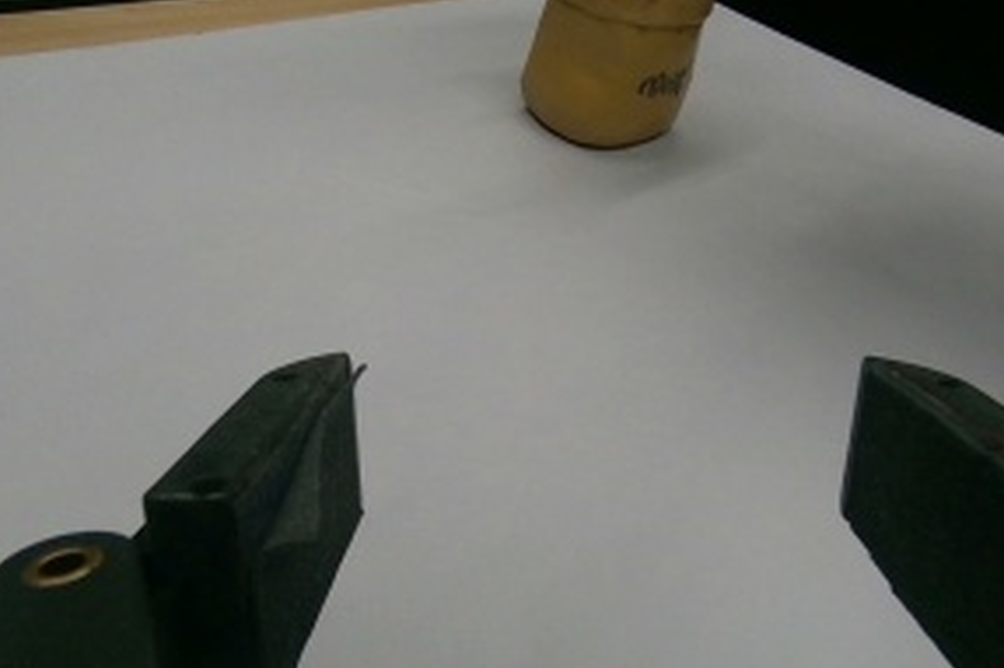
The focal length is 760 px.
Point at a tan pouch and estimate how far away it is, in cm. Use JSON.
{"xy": [606, 71], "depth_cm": 34.6}
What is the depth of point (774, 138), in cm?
42.6
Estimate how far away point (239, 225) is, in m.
0.281
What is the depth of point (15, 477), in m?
0.188
